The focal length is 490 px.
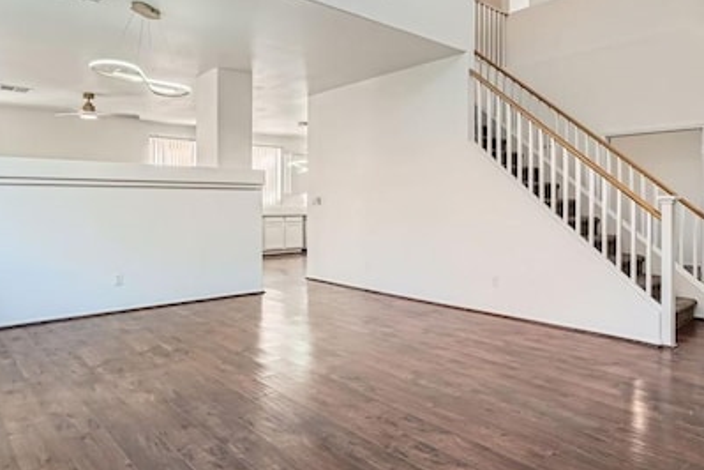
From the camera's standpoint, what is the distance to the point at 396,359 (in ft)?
12.8

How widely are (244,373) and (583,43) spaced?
19.6 ft

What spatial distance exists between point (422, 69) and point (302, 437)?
470 centimetres

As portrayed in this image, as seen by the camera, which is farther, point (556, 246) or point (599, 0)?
point (599, 0)

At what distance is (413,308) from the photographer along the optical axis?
18.9 ft

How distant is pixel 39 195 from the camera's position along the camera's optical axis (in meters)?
5.73

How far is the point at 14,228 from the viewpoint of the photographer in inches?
221

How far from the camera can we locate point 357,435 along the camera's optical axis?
8.82ft

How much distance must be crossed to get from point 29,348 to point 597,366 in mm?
4659

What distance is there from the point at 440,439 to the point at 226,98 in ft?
18.8

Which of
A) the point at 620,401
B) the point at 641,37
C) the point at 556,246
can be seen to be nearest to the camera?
the point at 620,401

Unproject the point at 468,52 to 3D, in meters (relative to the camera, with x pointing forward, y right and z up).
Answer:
(5.56, 1.39, 2.17)

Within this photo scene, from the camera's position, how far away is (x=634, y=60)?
575 centimetres

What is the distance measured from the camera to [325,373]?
366cm

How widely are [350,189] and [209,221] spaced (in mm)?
1924

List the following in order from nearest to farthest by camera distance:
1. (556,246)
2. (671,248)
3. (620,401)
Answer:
(620,401) → (671,248) → (556,246)

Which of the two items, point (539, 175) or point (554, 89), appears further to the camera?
point (554, 89)

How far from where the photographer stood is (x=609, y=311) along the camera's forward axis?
13.6 ft

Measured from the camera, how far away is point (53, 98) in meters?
9.22

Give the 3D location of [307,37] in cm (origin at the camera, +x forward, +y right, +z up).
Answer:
(534, -44, 213)

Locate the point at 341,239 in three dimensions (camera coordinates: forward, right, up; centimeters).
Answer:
(747, -10, -5)

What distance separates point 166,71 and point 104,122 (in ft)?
14.6
